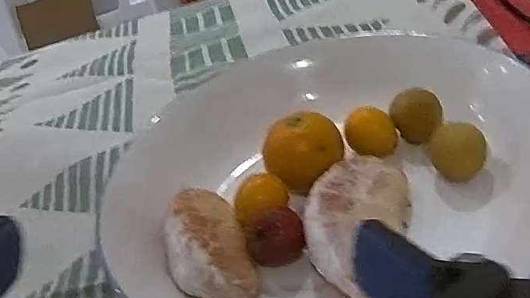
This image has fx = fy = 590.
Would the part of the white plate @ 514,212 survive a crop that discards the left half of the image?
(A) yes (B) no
(A) yes
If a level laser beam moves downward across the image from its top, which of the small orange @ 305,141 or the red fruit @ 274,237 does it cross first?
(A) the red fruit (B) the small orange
(B) the small orange
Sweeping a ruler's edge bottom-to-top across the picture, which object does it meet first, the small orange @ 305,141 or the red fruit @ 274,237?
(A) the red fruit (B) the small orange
(A) the red fruit
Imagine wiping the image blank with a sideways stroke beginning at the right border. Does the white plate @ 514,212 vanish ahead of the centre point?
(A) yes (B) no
(A) yes
